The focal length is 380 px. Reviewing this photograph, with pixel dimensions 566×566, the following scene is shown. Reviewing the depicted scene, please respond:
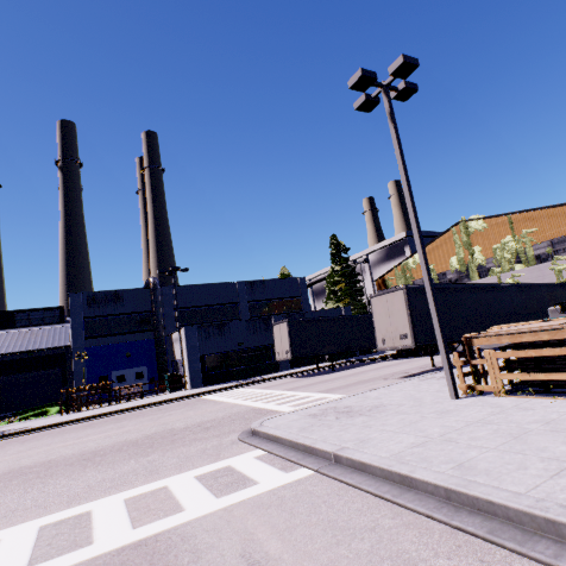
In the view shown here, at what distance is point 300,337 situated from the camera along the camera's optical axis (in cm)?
2772

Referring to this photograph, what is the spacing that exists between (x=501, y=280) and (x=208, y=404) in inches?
902

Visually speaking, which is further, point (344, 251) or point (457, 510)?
point (344, 251)

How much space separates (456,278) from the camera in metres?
32.2

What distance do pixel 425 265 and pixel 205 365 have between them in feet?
81.0

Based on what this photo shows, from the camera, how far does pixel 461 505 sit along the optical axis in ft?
16.1

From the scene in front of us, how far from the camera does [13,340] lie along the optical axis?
122ft

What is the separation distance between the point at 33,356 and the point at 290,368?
26208 mm

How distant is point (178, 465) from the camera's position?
388 inches

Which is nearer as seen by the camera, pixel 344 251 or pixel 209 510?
pixel 209 510

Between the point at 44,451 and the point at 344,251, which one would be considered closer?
the point at 44,451

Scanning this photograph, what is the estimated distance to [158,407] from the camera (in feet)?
80.6

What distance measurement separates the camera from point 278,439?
9.84m

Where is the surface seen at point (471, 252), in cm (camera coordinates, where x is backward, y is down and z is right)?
(-3040, -250, 1560)

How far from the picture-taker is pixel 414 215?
11.1 meters

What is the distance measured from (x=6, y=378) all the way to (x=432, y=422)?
4342 centimetres

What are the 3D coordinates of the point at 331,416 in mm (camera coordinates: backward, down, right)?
(-11016, 3849, 1422)

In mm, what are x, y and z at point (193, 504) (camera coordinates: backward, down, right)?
(-7021, 3952, -1576)

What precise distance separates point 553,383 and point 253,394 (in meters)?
16.1

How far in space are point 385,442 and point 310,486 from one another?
1.80 m

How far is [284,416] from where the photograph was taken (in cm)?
1231

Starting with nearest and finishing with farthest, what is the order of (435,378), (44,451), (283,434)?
(283,434), (435,378), (44,451)

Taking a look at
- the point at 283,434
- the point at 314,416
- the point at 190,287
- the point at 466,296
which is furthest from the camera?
the point at 190,287
